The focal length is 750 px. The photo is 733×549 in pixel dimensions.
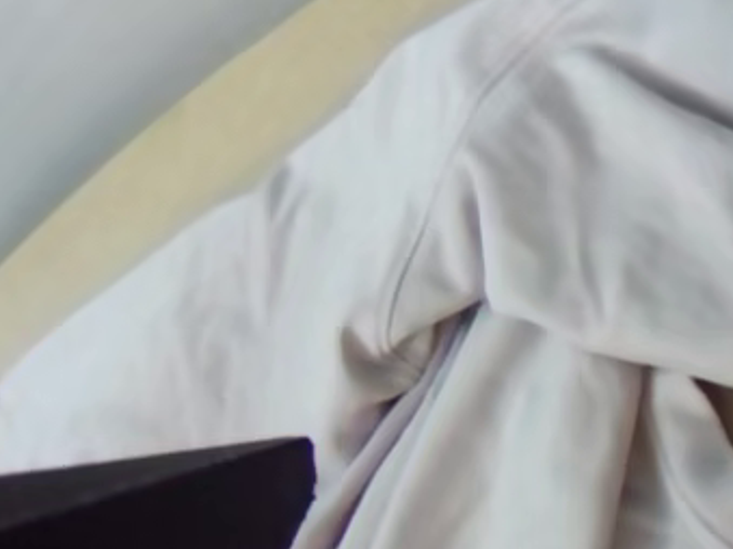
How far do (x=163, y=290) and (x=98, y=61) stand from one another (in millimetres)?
201

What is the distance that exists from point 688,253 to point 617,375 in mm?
39

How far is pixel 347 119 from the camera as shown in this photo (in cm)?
30.6

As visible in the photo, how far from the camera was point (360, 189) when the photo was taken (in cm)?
28.4

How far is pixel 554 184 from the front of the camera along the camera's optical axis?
208 millimetres

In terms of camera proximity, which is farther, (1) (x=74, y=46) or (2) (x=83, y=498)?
(1) (x=74, y=46)

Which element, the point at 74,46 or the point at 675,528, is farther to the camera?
the point at 74,46

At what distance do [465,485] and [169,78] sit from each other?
1.218 feet

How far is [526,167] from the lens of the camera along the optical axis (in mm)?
213

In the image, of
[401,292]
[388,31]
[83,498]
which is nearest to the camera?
[83,498]

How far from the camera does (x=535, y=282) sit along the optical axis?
0.201 meters

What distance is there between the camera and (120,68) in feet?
1.562

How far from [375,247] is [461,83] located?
0.064 m

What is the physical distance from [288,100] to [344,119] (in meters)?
0.081

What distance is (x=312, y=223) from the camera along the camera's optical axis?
303mm

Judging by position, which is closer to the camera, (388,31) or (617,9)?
(617,9)

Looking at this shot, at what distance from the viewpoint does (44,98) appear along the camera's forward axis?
0.491 meters

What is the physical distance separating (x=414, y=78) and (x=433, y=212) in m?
0.062

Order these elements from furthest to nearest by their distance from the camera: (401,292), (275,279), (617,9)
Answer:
(275,279) → (401,292) → (617,9)

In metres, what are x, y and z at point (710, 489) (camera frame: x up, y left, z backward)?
(-0.058, -0.088, -0.174)

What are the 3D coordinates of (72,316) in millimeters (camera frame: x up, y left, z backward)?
(-27, 198, -468)

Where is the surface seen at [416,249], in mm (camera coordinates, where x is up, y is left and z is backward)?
(8, -16, -240)

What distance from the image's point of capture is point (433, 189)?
0.785 ft
